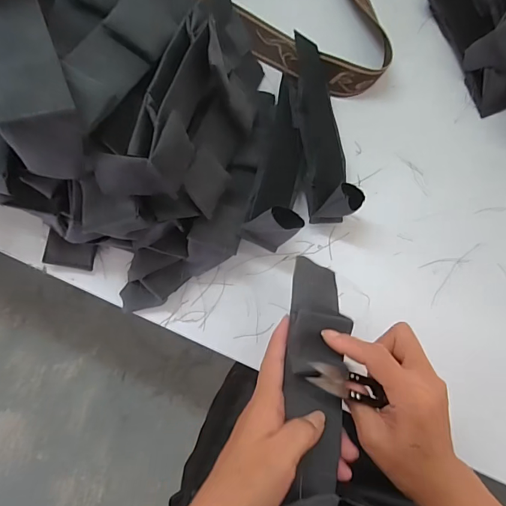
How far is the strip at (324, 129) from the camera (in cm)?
40.0
